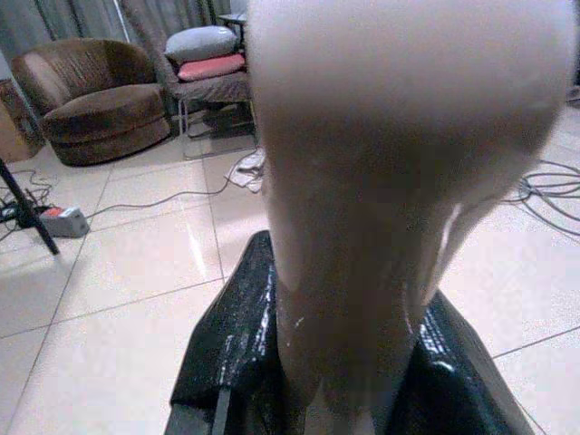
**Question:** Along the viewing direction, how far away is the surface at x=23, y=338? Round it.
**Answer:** 101 cm

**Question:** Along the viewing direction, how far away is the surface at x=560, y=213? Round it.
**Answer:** 113 cm

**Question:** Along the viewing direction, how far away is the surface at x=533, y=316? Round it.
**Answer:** 87 cm

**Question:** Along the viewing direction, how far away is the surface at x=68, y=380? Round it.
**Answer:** 88 cm

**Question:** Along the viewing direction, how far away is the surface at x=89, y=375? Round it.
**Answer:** 89 cm

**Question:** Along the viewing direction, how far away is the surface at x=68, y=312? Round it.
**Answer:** 107 cm

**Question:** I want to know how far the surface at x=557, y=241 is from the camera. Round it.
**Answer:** 104 cm

